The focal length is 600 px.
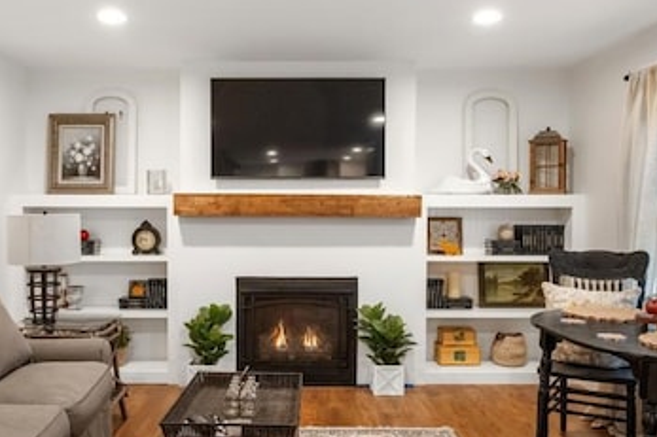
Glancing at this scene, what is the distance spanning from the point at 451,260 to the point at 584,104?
5.11ft

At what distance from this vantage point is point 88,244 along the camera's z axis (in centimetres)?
455

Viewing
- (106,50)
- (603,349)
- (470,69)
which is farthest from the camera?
(470,69)

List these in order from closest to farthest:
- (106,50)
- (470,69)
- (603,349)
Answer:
(603,349) → (106,50) → (470,69)

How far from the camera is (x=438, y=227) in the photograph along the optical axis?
4.88m

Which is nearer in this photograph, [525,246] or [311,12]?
[311,12]

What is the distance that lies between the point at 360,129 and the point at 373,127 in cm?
10

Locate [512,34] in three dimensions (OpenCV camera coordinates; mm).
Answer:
(1161, -1174, 3956)

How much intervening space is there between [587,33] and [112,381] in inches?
140

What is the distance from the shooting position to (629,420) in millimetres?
3218

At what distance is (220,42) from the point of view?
13.2ft

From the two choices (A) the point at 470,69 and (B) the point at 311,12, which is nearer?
(B) the point at 311,12

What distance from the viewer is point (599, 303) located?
3271 millimetres

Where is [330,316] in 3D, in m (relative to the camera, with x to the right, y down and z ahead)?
(0.00, 0.74, 4.51)

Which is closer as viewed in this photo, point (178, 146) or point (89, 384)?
point (89, 384)

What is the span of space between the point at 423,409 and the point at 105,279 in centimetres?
262

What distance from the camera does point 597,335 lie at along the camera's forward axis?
2563 mm

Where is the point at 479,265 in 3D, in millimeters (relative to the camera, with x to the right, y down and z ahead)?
(1193, 381, 4885)

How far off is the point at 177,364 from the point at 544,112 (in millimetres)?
3505

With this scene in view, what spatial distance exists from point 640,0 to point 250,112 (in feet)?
8.27

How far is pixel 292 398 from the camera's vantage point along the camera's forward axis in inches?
100

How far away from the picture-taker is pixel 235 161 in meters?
4.45

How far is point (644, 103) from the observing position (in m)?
3.85
